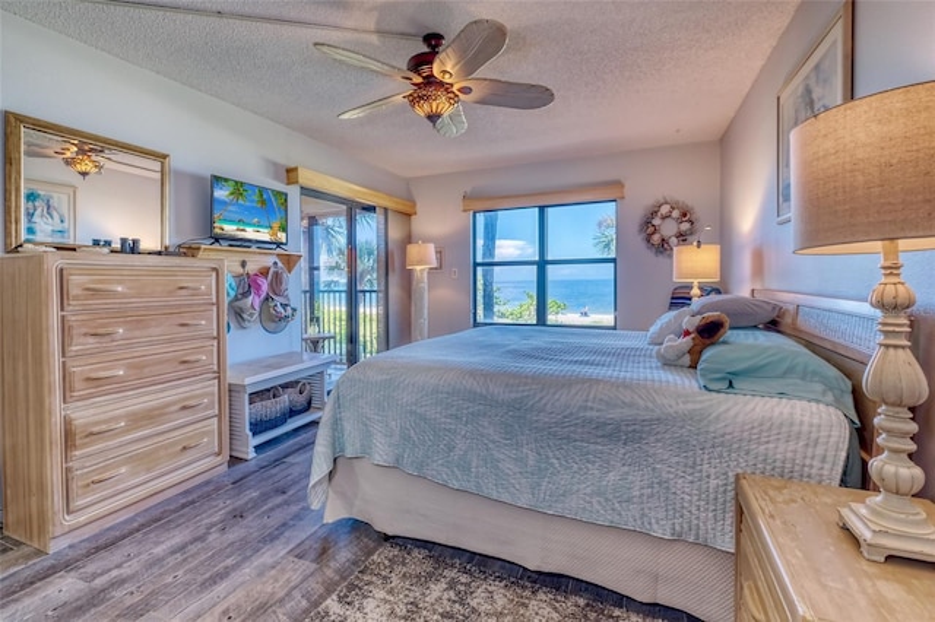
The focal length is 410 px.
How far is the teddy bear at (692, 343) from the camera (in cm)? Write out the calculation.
Endpoints: (716, 312), (668, 365)
Physical span ≈ 29.1 cm
Span in the image = √((716 − 668)² + (365 − 312)²) = 72 px
Depth = focal length × physical span / span in the image = 410 × 29.1 / 72 = 165.7 cm
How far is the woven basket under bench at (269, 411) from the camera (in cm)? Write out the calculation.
Endpoints: (283, 389), (253, 436)
Physical span ≈ 39.9 cm
Span in the image = √((283 − 253)² + (436 − 389)²) = 56 px
Depth = focal length × physical span / span in the image = 410 × 39.9 / 56 = 292.1 cm
